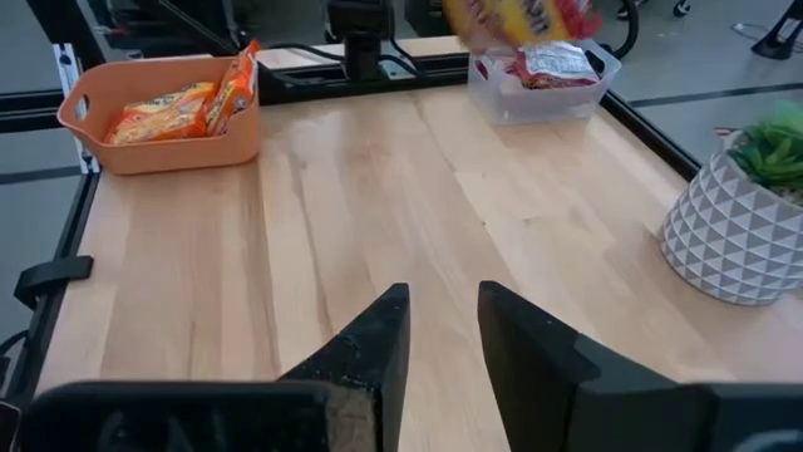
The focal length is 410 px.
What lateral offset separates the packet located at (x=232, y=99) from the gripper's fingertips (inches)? Around 7.7 inches left.
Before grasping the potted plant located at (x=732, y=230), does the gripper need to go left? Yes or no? no
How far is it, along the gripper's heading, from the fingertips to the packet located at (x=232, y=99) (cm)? Looks like 36.0 centimeters.
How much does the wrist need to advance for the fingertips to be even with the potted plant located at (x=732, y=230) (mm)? About 240 millimeters.
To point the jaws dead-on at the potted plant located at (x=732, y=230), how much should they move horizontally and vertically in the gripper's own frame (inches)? Move the gripper 11.1 inches right and 2.9 inches down.
